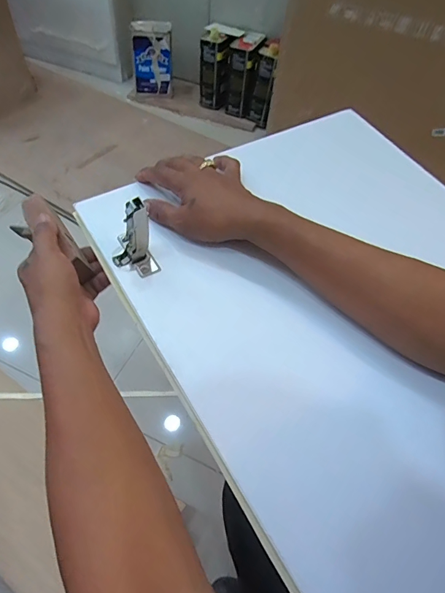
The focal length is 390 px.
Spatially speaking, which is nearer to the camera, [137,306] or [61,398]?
[61,398]

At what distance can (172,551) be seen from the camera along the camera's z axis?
240mm

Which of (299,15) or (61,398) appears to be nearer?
(61,398)

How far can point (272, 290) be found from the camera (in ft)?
1.341

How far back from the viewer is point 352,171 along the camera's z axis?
1.868 feet

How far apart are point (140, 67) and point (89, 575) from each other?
168.0 cm

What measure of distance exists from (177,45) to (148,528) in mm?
1729

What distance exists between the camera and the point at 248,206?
39.6cm

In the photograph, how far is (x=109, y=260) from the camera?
1.343ft

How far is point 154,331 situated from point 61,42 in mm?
1791

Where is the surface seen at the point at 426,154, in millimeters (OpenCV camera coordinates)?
(655, -457, 1295)

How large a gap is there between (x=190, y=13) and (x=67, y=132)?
2.156 ft

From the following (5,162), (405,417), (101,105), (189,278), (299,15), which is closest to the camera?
(405,417)

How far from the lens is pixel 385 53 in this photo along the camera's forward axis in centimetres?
112.8

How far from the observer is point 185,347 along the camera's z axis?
1.192 ft

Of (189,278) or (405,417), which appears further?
(189,278)

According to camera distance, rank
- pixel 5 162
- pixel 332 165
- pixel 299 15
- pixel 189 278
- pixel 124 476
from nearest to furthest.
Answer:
pixel 124 476 < pixel 189 278 < pixel 332 165 < pixel 299 15 < pixel 5 162

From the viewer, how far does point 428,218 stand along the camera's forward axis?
1.753 ft

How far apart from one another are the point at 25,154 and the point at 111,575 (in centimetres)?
151.3

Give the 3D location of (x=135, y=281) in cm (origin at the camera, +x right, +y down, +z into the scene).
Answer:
(-8.9, -1.5, 39.8)

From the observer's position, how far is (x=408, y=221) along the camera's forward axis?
1.807 ft

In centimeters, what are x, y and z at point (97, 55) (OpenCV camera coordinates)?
(-51.2, -98.7, 161.5)

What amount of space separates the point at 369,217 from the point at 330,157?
0.102m
